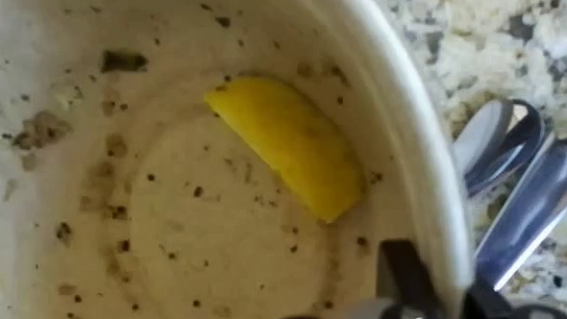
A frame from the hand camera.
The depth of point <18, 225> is 22.6cm.
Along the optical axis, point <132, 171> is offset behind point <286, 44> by 4.4cm.
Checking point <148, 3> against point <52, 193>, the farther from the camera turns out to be point <52, 193>.
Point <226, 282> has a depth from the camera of 22.5cm.
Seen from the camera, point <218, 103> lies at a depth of 19.7cm.
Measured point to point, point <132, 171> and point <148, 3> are 6.0cm apart.
